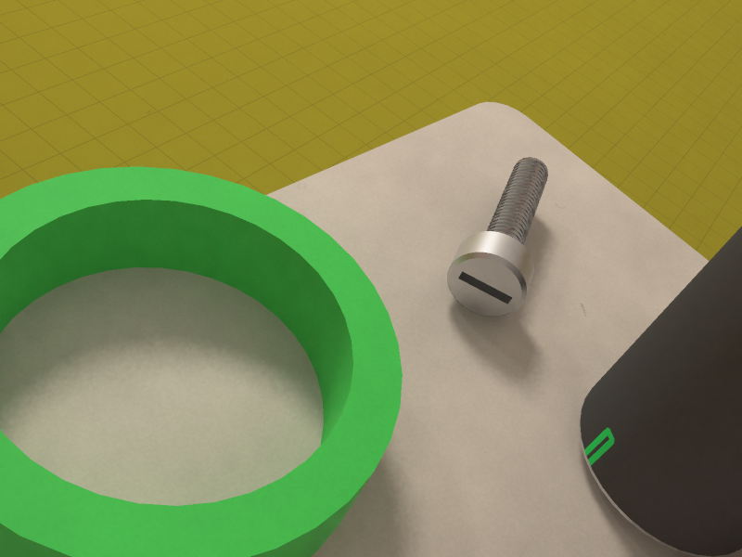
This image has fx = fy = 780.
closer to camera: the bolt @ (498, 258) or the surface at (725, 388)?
the surface at (725, 388)
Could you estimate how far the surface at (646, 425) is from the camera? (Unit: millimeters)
178 millimeters
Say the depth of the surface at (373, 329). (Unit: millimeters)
177 millimeters
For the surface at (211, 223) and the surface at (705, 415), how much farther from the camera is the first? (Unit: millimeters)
25 millimeters
